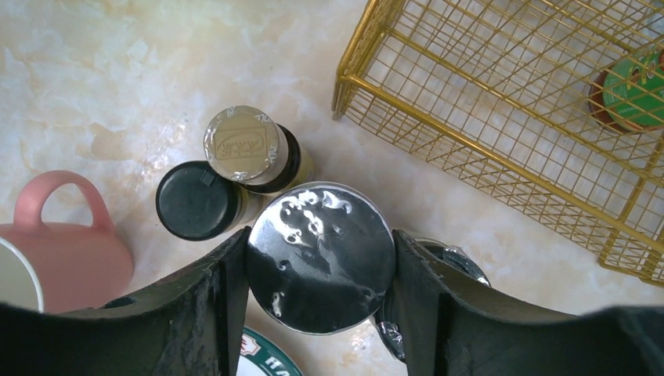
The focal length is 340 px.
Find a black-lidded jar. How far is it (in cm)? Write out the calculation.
Position in the image: (203, 204)
Endpoints: (161, 180), (234, 225)
Apparent size = √((234 − 161)² + (225 − 180)²) = 86 px
True size ≈ 4.3 cm
Depth = focal length × true size / apparent size = 340 × 4.3 / 86 = 17.0 cm
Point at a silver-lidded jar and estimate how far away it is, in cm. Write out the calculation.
Position in the image: (321, 254)
Endpoints: (286, 192), (353, 325)
Apparent size = √((353 − 286)² + (325 − 192)²) = 149 px
True size ≈ 5.5 cm
Depth = focal length × true size / apparent size = 340 × 5.5 / 149 = 12.6 cm
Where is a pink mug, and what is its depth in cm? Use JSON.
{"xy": [74, 260], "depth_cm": 19.7}
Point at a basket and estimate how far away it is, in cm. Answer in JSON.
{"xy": [469, 74], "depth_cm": 25.5}
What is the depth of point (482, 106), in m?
0.278
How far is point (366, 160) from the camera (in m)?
0.276
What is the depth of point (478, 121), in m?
0.278
